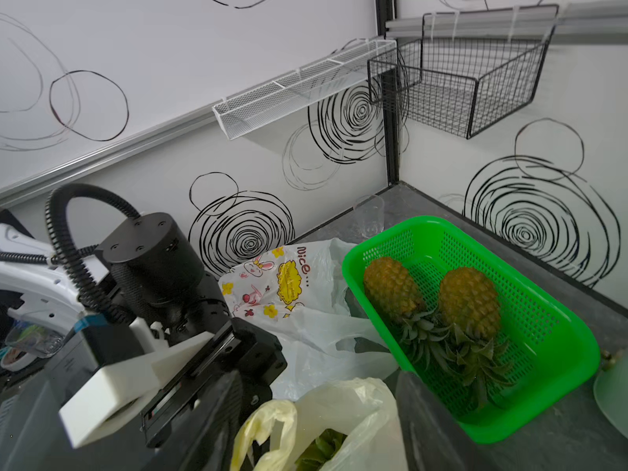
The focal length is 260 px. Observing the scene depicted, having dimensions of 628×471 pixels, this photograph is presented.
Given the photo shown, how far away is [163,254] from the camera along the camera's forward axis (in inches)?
8.60

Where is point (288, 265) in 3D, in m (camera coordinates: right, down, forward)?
(-0.064, 0.071, 0.657)

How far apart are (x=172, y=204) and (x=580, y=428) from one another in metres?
0.865

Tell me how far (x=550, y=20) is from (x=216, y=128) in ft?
2.085

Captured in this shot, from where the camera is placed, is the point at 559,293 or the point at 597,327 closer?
the point at 597,327

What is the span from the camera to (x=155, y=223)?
0.232m

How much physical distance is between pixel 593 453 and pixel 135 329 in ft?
1.887

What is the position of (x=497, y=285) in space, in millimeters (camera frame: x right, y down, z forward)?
(344, 88, 486)

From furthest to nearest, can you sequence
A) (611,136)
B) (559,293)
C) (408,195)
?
(408,195)
(559,293)
(611,136)

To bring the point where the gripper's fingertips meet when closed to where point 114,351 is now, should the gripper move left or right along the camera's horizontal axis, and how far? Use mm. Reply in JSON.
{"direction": "left", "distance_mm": 108}

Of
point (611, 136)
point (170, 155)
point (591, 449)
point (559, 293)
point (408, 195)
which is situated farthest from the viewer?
point (408, 195)

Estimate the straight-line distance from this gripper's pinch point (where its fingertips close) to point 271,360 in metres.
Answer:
0.147

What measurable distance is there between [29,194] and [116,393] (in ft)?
2.018

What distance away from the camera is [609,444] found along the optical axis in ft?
1.169

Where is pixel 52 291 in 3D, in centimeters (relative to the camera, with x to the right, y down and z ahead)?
(-27.2, 5.4, 27.9)

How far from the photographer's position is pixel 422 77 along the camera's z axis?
0.627 meters

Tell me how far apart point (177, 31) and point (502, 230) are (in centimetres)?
83.5

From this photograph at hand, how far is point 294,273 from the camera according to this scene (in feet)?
2.131

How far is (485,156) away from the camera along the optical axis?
62.2 cm

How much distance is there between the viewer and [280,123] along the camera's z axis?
69.5 cm

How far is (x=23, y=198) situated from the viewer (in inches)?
20.45

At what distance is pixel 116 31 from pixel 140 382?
599 millimetres

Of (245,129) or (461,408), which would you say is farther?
(245,129)

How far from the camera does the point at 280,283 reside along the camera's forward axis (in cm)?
65.2

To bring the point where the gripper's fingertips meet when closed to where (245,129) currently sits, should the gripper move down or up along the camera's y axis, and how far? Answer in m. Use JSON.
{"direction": "up", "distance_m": 0.260}

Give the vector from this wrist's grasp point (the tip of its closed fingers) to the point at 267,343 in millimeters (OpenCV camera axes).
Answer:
(-42, 35, 129)

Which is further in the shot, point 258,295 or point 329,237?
point 329,237
